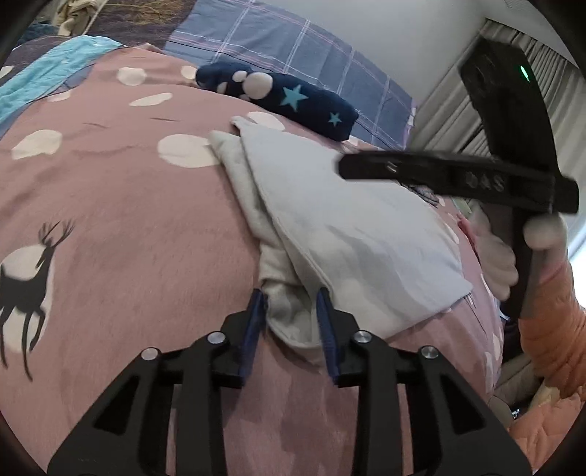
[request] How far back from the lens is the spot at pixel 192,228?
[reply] 0.14 metres
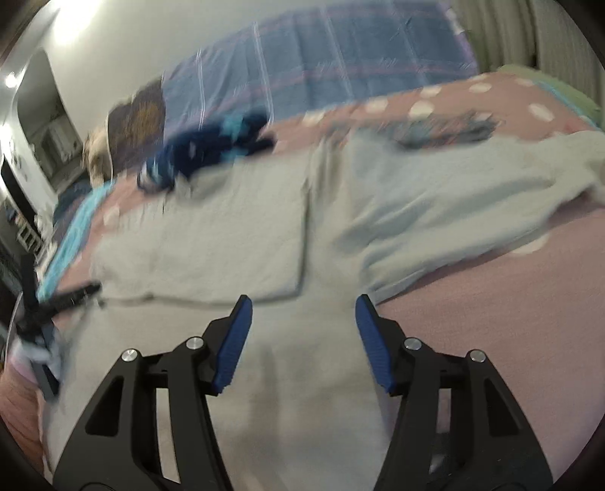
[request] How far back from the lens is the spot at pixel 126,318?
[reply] 0.18 metres
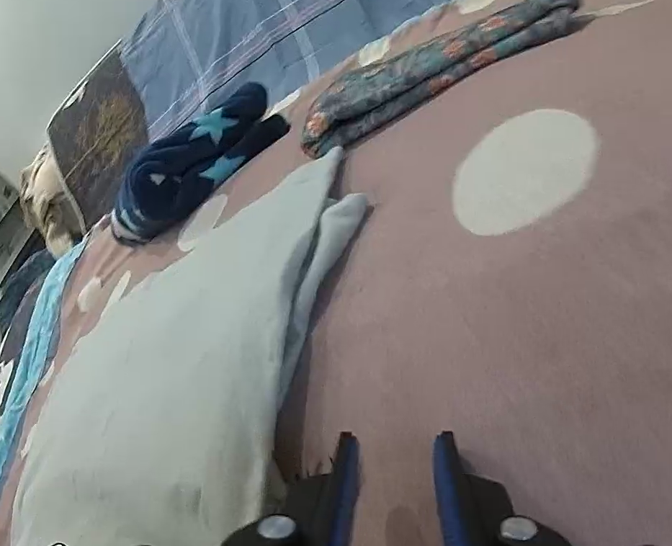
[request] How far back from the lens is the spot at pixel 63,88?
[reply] 1.32 metres
